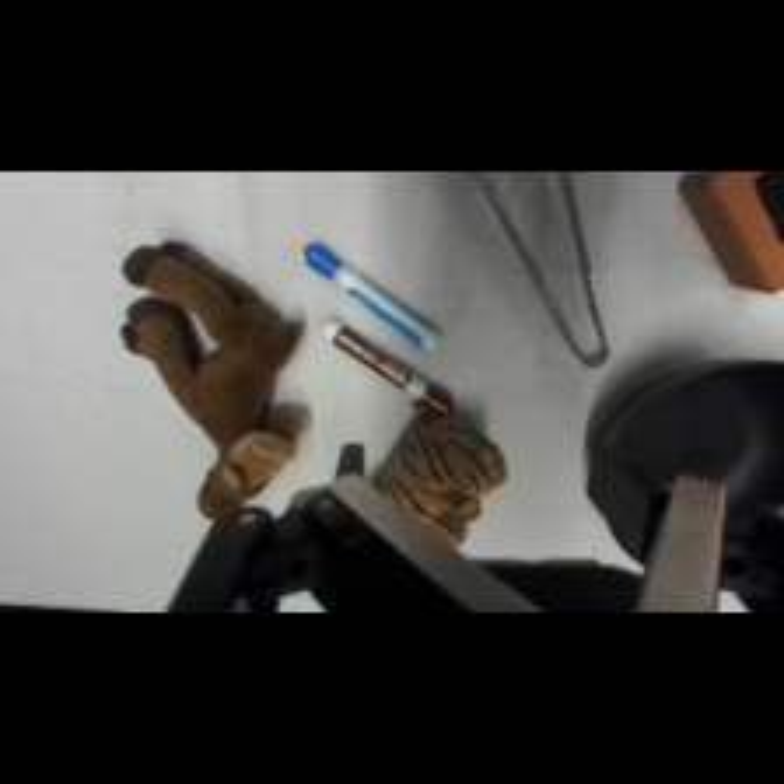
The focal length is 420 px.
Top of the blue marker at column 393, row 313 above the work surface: 16 millimeters
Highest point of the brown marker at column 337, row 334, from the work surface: 16 millimeters
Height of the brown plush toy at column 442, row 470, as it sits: 65 millimeters
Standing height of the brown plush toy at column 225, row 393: 65 millimeters
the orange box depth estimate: 262 millimeters
